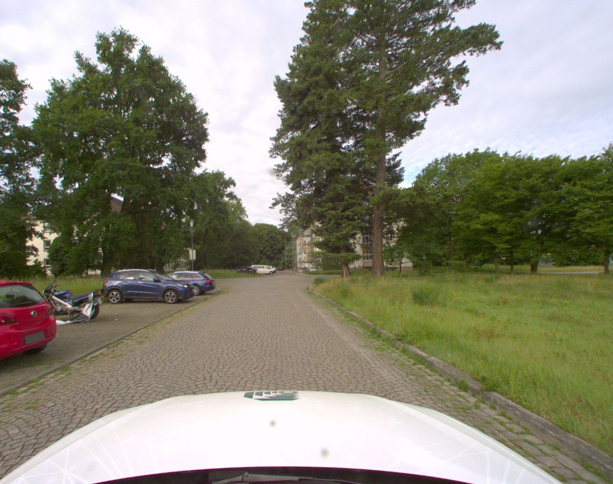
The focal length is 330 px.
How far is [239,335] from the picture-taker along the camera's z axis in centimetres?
710

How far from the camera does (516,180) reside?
33813 mm

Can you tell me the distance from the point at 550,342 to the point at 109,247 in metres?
33.5

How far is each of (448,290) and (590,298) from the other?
14.8ft

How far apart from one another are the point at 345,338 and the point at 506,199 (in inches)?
1389

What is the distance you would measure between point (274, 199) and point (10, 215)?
20.7 m

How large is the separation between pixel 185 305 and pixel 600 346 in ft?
43.0

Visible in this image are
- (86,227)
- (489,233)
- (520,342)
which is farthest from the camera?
(489,233)

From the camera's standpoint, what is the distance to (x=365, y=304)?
11.2 meters

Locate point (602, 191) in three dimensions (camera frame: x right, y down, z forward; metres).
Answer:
(22.20, -3.67, 28.62)

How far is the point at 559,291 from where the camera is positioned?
15.2m

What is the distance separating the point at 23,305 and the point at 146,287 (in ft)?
31.6

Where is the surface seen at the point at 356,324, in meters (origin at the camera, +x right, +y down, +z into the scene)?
(1.35, 2.33, 9.51)

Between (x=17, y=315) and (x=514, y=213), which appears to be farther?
(x=514, y=213)

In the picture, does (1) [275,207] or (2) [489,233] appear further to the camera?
(2) [489,233]

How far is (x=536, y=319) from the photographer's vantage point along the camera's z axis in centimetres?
860

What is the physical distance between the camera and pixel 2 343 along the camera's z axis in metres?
4.51

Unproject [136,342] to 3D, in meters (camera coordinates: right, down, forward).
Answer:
(-3.80, 2.20, 6.81)

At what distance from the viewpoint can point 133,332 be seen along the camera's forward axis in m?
7.90

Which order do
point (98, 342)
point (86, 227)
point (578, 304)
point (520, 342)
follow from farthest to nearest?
1. point (86, 227)
2. point (578, 304)
3. point (98, 342)
4. point (520, 342)

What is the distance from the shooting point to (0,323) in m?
4.56

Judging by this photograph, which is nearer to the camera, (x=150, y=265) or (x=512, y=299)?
(x=512, y=299)

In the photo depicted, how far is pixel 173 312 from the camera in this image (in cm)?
1160
